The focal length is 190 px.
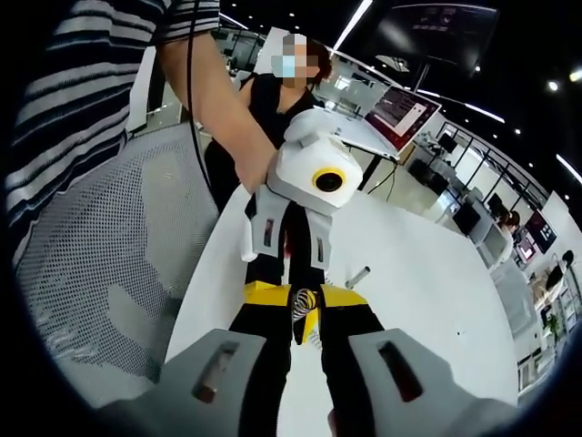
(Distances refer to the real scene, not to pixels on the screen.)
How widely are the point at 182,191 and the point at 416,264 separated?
0.580 metres

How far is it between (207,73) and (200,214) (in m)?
0.219

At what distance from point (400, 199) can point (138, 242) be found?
2.922 meters

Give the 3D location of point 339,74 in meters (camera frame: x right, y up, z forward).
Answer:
(1.060, 3.535, 4.031)

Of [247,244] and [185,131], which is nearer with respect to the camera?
[247,244]

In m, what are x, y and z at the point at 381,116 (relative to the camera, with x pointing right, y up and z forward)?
(0.341, 0.385, 0.678)

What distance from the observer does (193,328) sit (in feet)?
0.580

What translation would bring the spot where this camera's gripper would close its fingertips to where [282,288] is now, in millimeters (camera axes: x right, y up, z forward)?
(-13, 17, -22)

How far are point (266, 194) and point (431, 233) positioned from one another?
0.788m

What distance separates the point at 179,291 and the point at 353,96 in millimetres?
5242

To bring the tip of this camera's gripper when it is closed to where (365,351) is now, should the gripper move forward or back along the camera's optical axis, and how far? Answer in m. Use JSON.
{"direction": "back", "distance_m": 0.076}

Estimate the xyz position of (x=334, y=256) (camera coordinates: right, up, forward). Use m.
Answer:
(0.071, -0.092, 0.374)

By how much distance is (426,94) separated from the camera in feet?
11.984

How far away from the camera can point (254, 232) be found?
15.1 centimetres

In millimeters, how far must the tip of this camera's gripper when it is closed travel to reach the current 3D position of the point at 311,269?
41

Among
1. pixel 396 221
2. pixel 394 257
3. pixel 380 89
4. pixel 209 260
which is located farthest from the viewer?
pixel 380 89

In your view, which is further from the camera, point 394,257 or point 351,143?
point 351,143

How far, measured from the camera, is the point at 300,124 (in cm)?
15.5

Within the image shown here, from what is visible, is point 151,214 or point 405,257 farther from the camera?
point 405,257

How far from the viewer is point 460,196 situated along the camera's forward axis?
3.487 m

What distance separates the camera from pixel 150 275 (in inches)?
6.94

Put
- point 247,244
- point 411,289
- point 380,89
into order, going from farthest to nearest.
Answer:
1. point 380,89
2. point 411,289
3. point 247,244

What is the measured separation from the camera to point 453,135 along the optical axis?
369.7cm

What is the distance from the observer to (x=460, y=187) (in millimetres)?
3550

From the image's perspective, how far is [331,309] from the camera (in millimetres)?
85

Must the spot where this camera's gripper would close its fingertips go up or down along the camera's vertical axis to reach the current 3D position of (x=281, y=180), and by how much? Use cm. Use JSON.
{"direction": "up", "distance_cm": 8.7}

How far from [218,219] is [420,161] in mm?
4789
